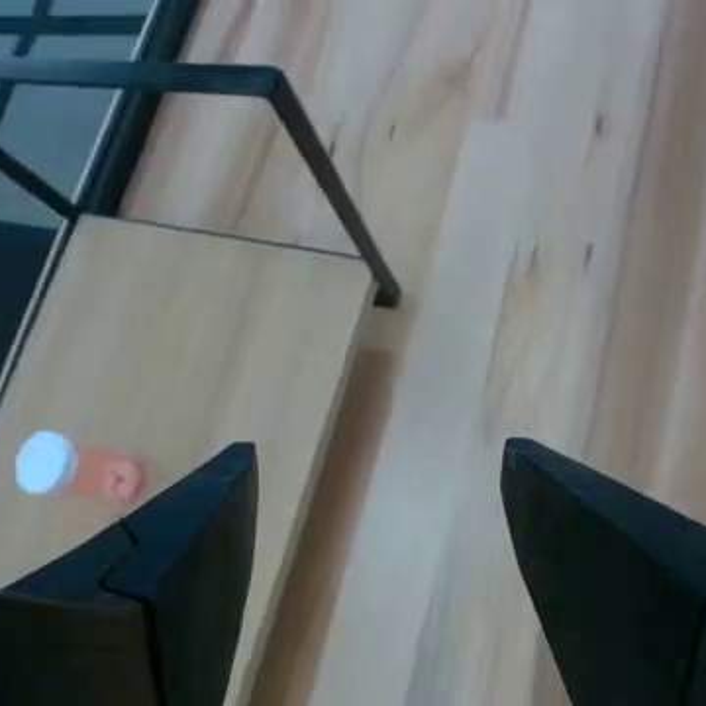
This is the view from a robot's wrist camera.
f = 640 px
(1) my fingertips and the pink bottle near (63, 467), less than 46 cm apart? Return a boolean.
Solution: true
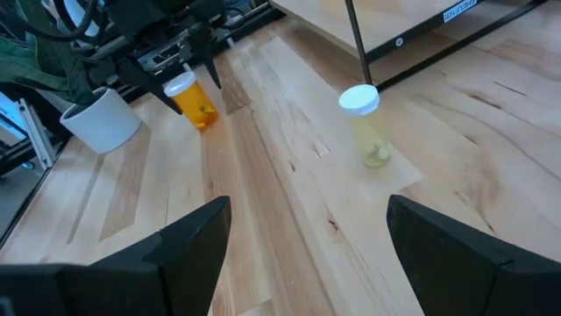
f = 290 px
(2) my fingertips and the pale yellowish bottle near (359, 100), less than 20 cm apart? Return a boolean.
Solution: true
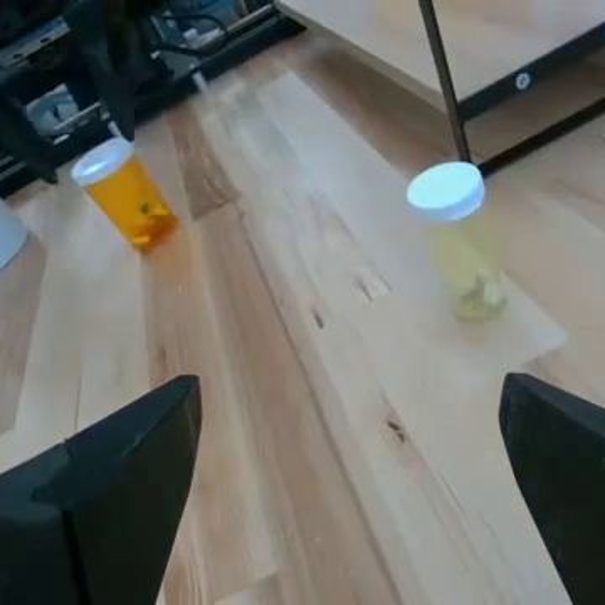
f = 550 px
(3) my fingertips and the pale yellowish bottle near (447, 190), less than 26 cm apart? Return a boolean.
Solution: true
